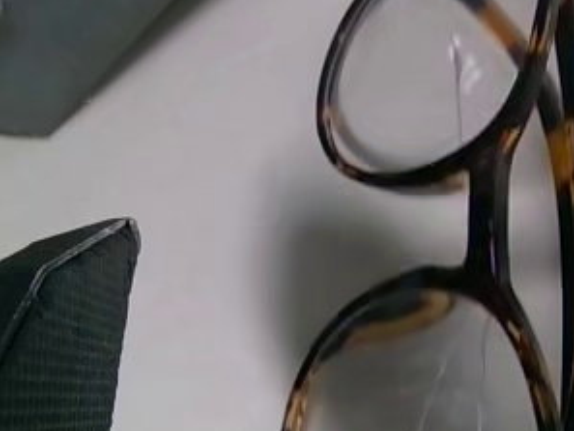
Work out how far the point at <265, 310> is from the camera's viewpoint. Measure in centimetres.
12.9 centimetres
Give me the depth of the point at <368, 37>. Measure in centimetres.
13.8 centimetres
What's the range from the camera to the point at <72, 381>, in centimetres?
7.8 centimetres
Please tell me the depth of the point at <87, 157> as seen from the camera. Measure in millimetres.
154 millimetres
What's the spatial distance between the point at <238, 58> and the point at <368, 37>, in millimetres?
26 millimetres
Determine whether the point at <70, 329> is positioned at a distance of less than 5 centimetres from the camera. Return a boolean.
false
